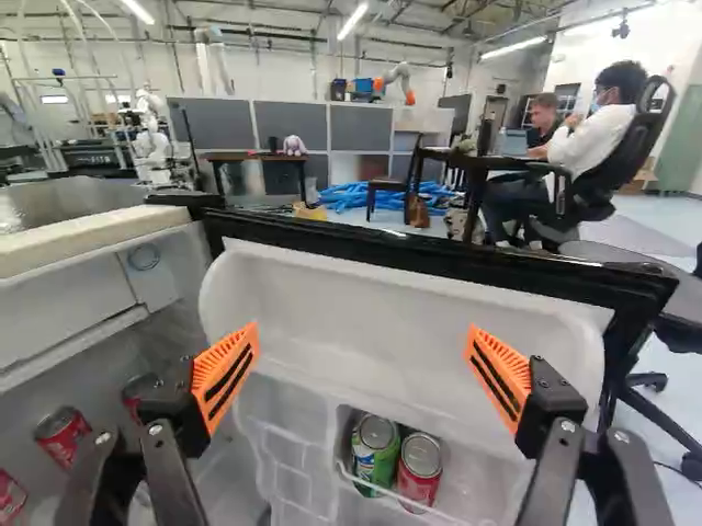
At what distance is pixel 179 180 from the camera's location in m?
2.59

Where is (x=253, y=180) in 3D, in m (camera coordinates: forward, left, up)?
(3.126, 1.292, 1.122)

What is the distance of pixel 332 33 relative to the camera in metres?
5.84

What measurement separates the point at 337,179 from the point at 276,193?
0.85m

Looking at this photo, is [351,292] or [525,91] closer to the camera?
[351,292]

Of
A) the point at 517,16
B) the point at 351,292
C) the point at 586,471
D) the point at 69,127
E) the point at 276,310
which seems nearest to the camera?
the point at 586,471

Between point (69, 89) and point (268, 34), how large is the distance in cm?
387.5

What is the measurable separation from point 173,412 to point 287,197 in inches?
135.79

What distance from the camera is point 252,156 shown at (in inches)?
108.19

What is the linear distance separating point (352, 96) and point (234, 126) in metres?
1.55

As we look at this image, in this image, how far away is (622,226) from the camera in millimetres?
3142

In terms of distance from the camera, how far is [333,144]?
11.045ft

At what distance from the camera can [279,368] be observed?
1.066 feet

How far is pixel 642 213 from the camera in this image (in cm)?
373.1

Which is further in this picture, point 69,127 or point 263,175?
point 69,127

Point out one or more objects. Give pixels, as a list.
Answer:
- green can [376,443]
- red can [420,466]

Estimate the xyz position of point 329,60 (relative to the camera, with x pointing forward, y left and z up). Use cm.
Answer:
(604.0, 75.4, 497.4)

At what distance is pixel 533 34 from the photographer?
216.13 inches
